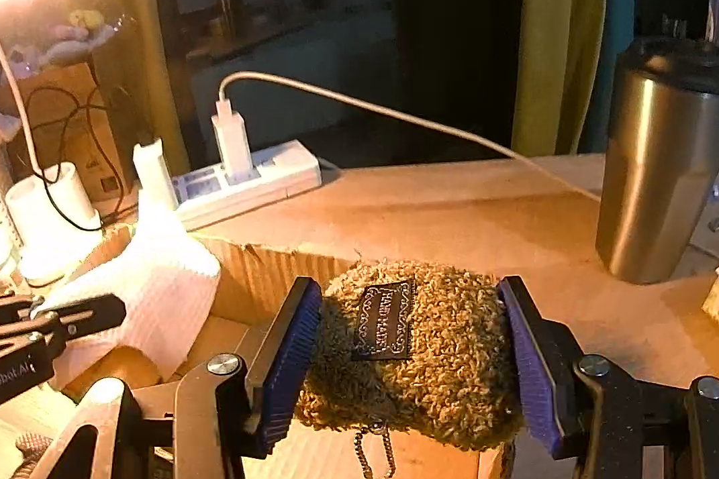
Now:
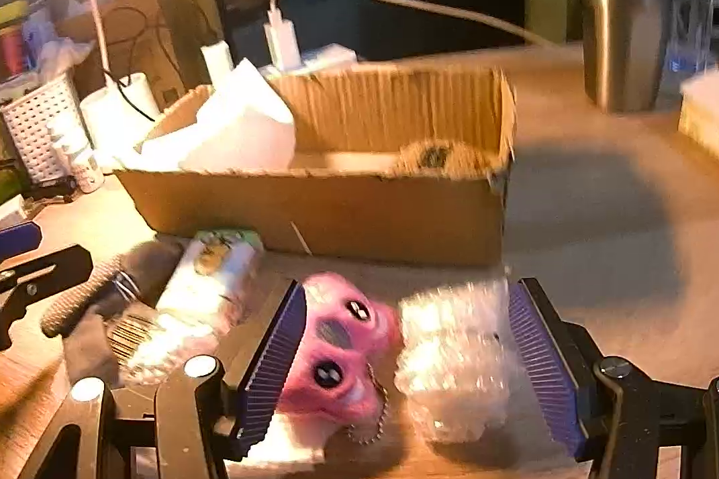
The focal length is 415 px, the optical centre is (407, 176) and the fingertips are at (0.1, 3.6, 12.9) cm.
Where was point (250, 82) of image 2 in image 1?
[172, 239]
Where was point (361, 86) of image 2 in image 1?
[311, 270]
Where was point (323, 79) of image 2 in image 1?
[262, 253]
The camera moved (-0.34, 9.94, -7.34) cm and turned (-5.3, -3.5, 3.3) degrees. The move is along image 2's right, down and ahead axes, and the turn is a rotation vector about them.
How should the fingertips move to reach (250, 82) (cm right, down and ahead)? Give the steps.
In image 1: (172, 239)
Lens distortion: too large to triangulate
Depth by eye ≈ 30.5 cm
Right of the camera ≈ -12.5 cm
Down from the camera ≈ -7.4 cm
From the fingertips = (right, down, depth) - fingertips = (-12.5, -7.4, 30.5) - (0.1, 3.6, 12.9) = (-12.6, -11.0, 17.6) cm
If I closed now, would that point be between the fingertips? no
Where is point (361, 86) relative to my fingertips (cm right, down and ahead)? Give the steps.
In image 1: (311, 270)
Lens distortion: small
With the camera's turn undone = (311, 270) rotated by (5.3, 3.5, -3.3) degrees = (343, 234)
Parallax in y = 234 - 86 = 148 px
Pixels from centre = 234 - 176 = 58 px
Depth = (focal length * move down - pixels from centre * move ahead) / parallax = (415 * 9.94 - 58 * (-7.34)) / 148 = (4125.1 - (-425.72)) / 148 = 4550.82 / 148 = 30.7 cm
Right of the camera = (x - centre x) * depth / focal length = (361 - 407) * 30.7 / 415 = -3.4 cm
Down from the camera = (y - centre y) * depth / focal length = (86 - 176) * 30.7 / 415 = -6.7 cm
From the fingertips = (right, down, depth) - fingertips = (-3.4, -6.7, 30.7) - (0.1, 3.6, 12.9) = (-3.5, -10.3, 17.8) cm
If I closed now, would that point be between the fingertips? no
